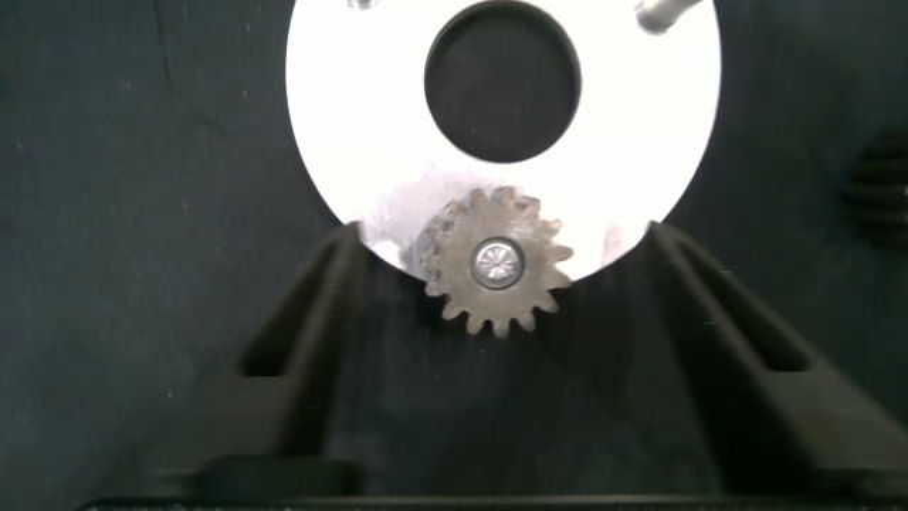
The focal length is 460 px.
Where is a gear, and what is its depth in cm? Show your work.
Pixel: (493, 256)
Edges: (497, 189), (497, 335)
Apparent size = 335 - 189 = 146 px
True size ≈ 3.9 cm
Depth = focal length × true size / apparent size = 460 × 3.9 / 146 = 12.3 cm
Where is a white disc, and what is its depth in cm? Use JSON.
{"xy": [389, 171], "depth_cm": 14.7}
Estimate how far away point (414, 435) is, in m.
0.168
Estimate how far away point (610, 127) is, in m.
0.147
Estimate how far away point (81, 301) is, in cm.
16.0
